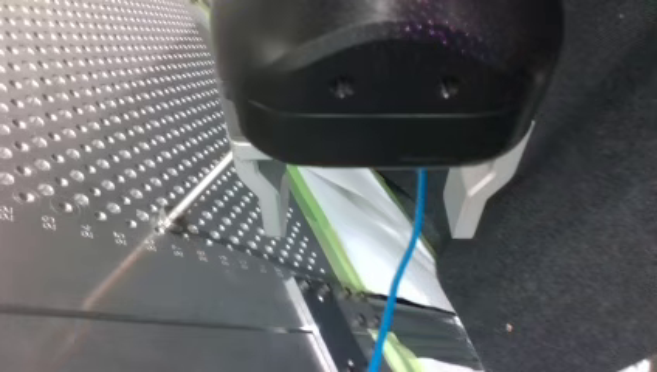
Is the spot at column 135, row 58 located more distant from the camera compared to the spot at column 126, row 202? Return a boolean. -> True
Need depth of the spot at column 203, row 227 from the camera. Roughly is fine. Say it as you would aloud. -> Thirty-four centimetres.
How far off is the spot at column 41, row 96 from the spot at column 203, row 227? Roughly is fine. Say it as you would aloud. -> Thirteen centimetres.
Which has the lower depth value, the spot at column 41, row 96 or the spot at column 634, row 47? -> The spot at column 41, row 96.
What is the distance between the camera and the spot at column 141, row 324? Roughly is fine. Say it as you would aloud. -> Twenty-four centimetres.
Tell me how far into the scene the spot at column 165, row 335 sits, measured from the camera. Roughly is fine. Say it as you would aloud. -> Twenty-five centimetres.
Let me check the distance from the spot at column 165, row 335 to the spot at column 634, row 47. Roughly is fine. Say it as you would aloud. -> Eighty-two centimetres.
